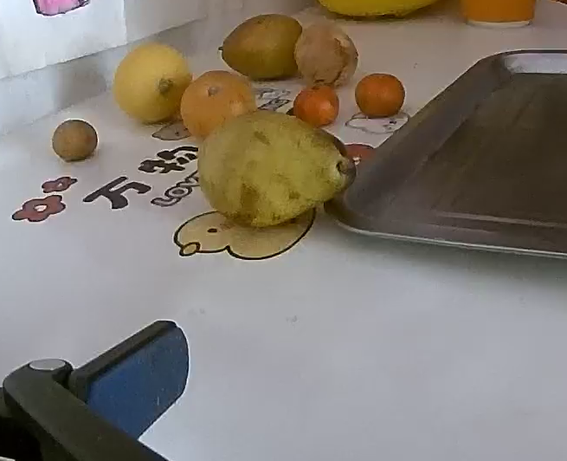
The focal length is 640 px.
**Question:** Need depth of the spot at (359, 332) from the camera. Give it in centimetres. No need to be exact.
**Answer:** 23 centimetres

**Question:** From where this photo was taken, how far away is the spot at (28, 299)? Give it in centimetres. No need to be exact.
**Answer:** 27 centimetres

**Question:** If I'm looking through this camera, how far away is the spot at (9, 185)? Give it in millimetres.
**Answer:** 383 millimetres

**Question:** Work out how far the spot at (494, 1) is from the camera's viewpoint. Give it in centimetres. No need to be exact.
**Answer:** 60 centimetres

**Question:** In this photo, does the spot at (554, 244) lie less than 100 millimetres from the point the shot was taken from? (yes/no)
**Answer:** No

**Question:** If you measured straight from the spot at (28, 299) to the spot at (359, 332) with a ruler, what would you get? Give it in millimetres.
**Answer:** 147 millimetres

